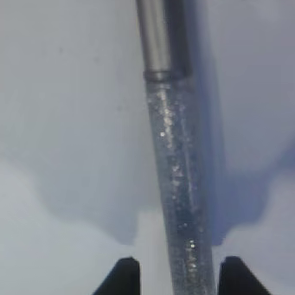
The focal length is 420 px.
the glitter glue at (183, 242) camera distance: 0.13 metres
